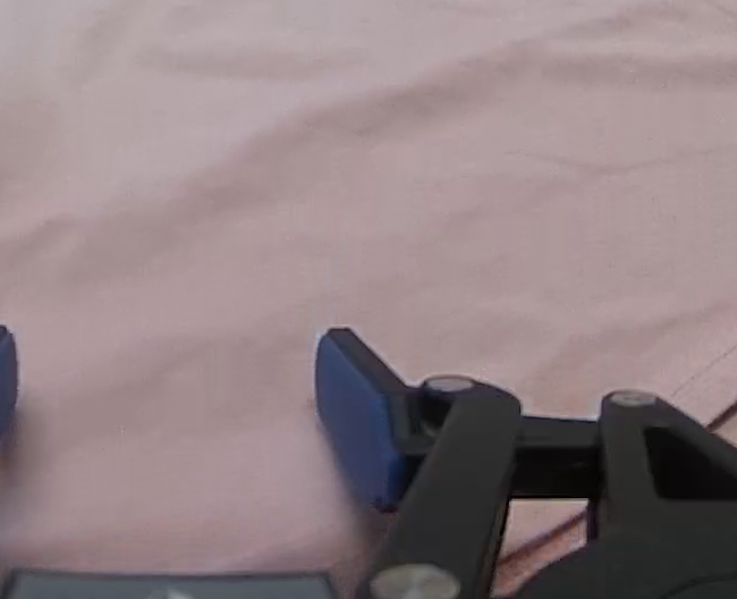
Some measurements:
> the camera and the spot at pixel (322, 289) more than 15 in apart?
Nope
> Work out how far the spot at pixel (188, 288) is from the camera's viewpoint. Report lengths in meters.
0.170
